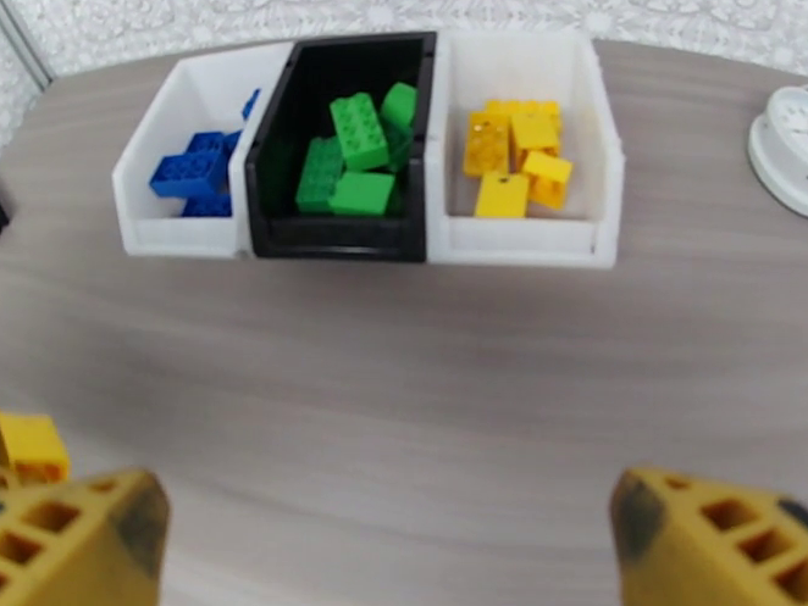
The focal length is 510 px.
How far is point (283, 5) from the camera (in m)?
0.541
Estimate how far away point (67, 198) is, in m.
0.470
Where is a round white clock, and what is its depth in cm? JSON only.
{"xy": [803, 153], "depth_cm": 29.2}
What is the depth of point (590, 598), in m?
0.217
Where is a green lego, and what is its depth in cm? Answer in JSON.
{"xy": [353, 115], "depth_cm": 38.0}
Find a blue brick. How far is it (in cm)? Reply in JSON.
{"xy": [183, 176], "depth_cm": 37.9}
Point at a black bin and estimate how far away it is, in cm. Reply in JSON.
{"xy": [326, 71], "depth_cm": 40.6}
